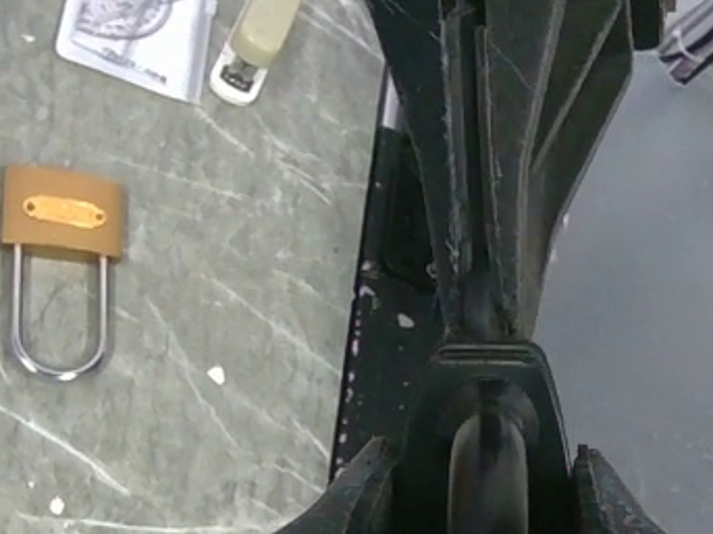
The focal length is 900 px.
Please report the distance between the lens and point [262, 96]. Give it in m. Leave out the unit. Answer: 0.619
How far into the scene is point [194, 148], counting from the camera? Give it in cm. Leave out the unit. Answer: 57.8
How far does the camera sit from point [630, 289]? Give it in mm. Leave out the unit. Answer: 702
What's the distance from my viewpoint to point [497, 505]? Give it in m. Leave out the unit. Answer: 0.105
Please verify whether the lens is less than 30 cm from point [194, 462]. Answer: No.
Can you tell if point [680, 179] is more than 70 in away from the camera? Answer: No.
